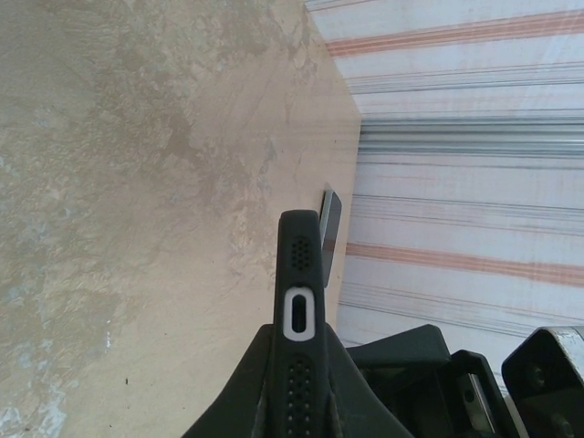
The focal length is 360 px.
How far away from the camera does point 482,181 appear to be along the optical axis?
69.6cm

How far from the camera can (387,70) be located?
21.78 inches

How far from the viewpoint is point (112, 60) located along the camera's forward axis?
0.194m

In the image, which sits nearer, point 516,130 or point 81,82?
point 81,82

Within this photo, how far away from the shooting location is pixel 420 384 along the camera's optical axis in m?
0.184

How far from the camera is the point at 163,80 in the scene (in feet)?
0.756

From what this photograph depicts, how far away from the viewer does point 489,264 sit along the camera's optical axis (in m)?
0.672

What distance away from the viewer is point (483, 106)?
2.037ft

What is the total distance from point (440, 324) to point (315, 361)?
2.332 ft

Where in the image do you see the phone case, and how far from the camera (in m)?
(299, 265), 0.082 m

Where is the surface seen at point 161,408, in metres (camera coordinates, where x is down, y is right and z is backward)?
(0.139, -0.092, -0.255)

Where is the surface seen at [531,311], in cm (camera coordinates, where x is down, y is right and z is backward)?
(17.2, 44.0, -63.7)

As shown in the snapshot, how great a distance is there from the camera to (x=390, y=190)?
0.760 metres

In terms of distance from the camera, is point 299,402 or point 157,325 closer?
point 299,402

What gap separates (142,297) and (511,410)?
0.693 ft

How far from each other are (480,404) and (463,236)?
0.590m

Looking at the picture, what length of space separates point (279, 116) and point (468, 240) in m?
0.496

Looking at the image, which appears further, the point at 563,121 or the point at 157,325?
the point at 563,121
